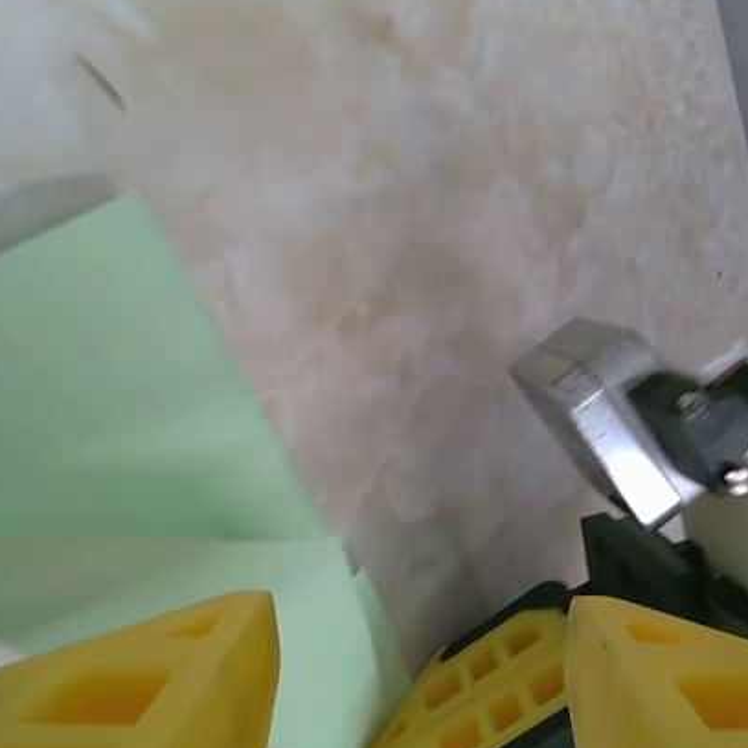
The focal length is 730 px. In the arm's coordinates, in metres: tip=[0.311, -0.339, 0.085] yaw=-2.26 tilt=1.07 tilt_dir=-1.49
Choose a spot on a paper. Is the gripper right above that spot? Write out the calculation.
Paper: at (68, 471)
Where the gripper would land: (134, 593)
Error right in the image: about -0.015 m
Error up in the image: about 0.021 m
Image right, in the arm's axes = (cos(yaw), sin(yaw)) = (cos(-2.26), sin(-2.26)) = (-0.636, -0.772)
Image up, in the arm's axes = (-sin(yaw), cos(yaw)) = (0.772, -0.636)
Move = error right * image right + error up * image up = -0.015 * (-0.636, -0.772) + 0.021 * (0.772, -0.636) = (0.026, -0.002) m
Target = tip + move = (0.311, -0.339) + (0.026, -0.002) = (0.337, -0.341) m
Length of the move = sqrt(0.026^2 + (-0.002)^2) = 0.026 m
Lined up (within 0.02 m)? 0.026 >= 0.02, so no
